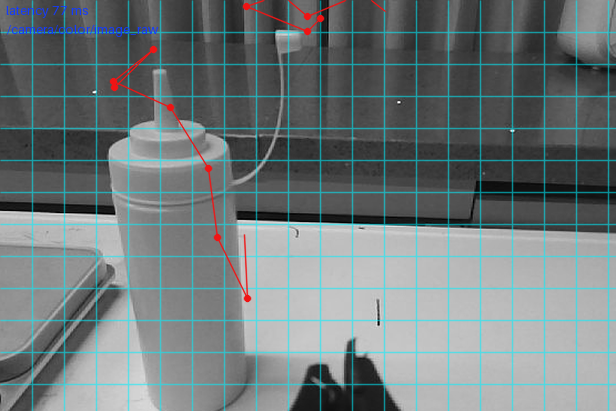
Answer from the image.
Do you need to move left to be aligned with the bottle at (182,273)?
yes
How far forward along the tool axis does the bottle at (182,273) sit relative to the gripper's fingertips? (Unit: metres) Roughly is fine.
around 0.17m
